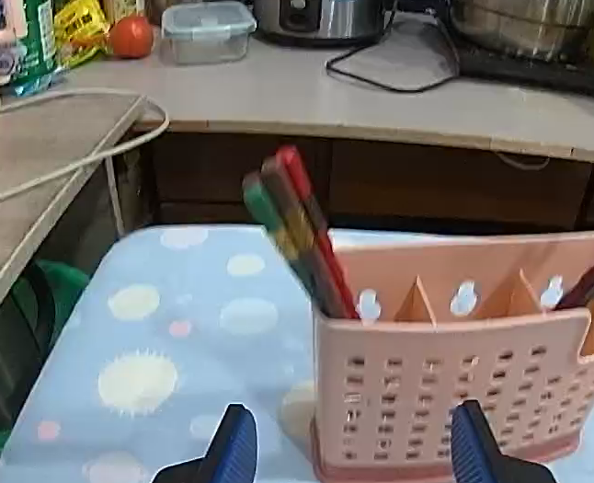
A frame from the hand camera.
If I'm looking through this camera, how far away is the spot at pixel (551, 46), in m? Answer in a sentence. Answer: Looking through the camera, the spot at pixel (551, 46) is about 0.821 m away.
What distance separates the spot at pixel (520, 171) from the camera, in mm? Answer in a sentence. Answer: Seen from the camera, the spot at pixel (520, 171) lies at a depth of 810 mm.
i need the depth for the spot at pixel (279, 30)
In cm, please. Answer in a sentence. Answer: The spot at pixel (279, 30) appears at a camera distance of 92.5 cm.
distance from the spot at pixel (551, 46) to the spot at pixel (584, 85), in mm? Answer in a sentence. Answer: A string stretched from the spot at pixel (551, 46) to the spot at pixel (584, 85) would measure 88 mm.
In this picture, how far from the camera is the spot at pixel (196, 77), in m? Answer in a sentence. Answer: The range from the camera to the spot at pixel (196, 77) is 0.834 m.
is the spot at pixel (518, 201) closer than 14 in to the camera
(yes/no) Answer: no
